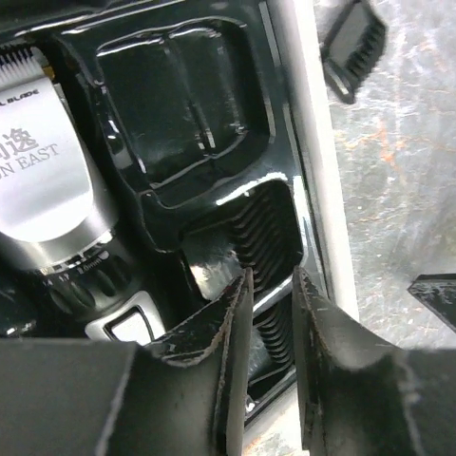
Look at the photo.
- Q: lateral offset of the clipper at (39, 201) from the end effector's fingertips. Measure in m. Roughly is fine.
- 0.07 meters left
